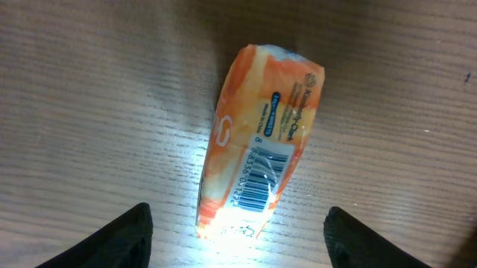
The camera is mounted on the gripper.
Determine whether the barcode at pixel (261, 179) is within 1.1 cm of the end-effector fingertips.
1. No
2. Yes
1
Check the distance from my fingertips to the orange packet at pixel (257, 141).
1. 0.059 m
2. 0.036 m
2
